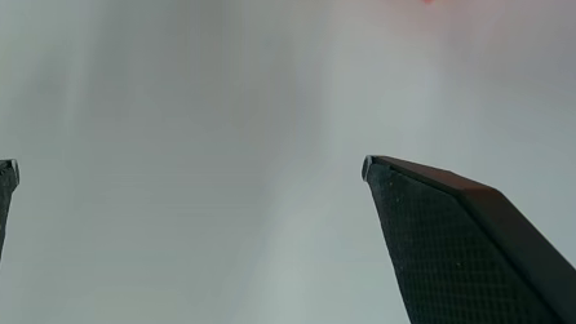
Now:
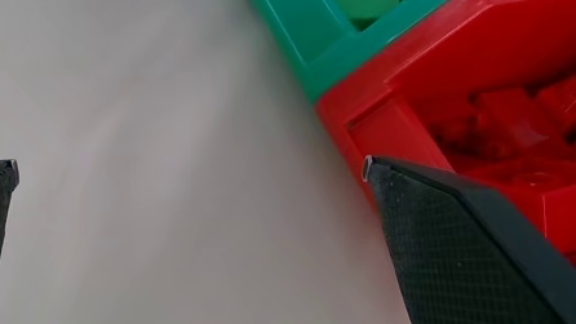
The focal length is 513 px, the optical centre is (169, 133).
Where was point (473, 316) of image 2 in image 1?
on the gripper
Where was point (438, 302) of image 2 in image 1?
on the gripper
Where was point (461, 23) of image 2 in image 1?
out of view
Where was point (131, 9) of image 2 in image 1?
out of view
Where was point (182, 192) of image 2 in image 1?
out of view
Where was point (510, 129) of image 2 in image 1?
out of view
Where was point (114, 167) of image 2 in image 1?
out of view
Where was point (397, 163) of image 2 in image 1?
on the gripper
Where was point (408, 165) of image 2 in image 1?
on the gripper
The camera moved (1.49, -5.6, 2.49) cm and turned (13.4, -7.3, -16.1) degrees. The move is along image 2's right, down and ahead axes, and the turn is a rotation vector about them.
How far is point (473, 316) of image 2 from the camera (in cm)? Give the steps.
Same point in image 1: it moves with the camera, so can't triangulate
Depth by eye: about 6.9 cm
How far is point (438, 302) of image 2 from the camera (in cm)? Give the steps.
Same point in image 1: it moves with the camera, so can't triangulate
Depth by eye: about 7.7 cm
